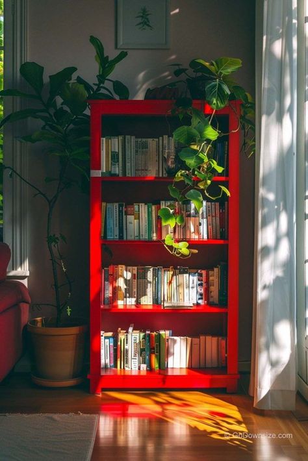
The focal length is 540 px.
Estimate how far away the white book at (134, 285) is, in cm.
328.3
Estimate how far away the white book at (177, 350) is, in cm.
329.5
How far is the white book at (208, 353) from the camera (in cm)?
330.1
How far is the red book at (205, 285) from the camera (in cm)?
329.1
